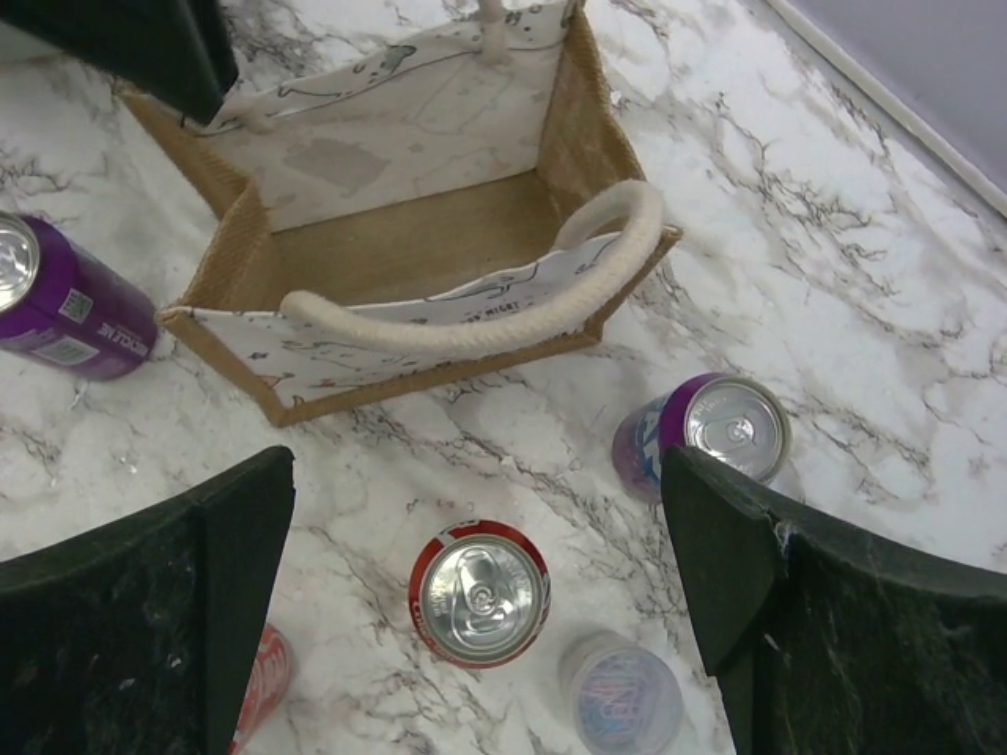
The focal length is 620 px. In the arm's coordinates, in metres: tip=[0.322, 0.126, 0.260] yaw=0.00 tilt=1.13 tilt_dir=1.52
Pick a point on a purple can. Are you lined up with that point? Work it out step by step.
Purple can: pixel (74, 318)
Where the gripper would land, going straight down: (452, 505)
Gap right in the picture: about -0.190 m
Gap up in the picture: about 0.087 m
Picture right, in the arm's axes = (cos(yaw), sin(yaw)) = (cos(0.00), sin(0.00)) = (1.000, 0.000)
Picture up, in the arm's axes = (-sin(yaw), cos(yaw)) = (0.000, 1.000)
Move = gap right * picture right + gap up * picture up = -0.190 * (1.000, 0.000) + 0.087 * (0.000, 1.000) = (-0.190, 0.087) m
Target = tip + move = (0.322, 0.126) + (-0.190, 0.087) = (0.132, 0.213) m
Length of the move = sqrt((-0.190)^2 + 0.087^2) = 0.209 m
Lined up (within 0.02 m)? 0.209 >= 0.02, so no
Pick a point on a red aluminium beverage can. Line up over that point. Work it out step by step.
Red aluminium beverage can: pixel (480, 593)
Where the gripper would land, going straight down: (452, 505)
Gap right in the picture: about 0.009 m
Gap up in the picture: about -0.043 m
Picture right, in the arm's axes = (cos(yaw), sin(yaw)) = (cos(0.00), sin(0.00)) = (1.000, 0.000)
Picture up, in the arm's axes = (-sin(yaw), cos(yaw)) = (0.000, 1.000)
Move = gap right * picture right + gap up * picture up = 0.009 * (1.000, 0.000) + (-0.043) * (0.000, 1.000) = (0.009, -0.043) m
Target = tip + move = (0.322, 0.126) + (0.009, -0.043) = (0.331, 0.083) m
Length of the move = sqrt(0.009^2 + (-0.043)^2) = 0.044 m
Lined up before the move (within 0.02 m)? 0.044 >= 0.02, so no
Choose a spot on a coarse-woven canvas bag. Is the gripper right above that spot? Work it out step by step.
Coarse-woven canvas bag: pixel (438, 211)
Where the gripper would land, going straight down: (452, 505)
Gap right in the picture: about -0.012 m
Gap up in the picture: about 0.193 m
Picture right, in the arm's axes = (cos(yaw), sin(yaw)) = (cos(0.00), sin(0.00)) = (1.000, 0.000)
Picture up, in the arm's axes = (-sin(yaw), cos(yaw)) = (0.000, 1.000)
Move = gap right * picture right + gap up * picture up = -0.012 * (1.000, 0.000) + 0.193 * (0.000, 1.000) = (-0.012, 0.193) m
Target = tip + move = (0.322, 0.126) + (-0.012, 0.193) = (0.310, 0.319) m
Length of the move = sqrt((-0.012)^2 + 0.193^2) = 0.193 m
Lined up (within 0.02 m)? 0.193 >= 0.02, so no
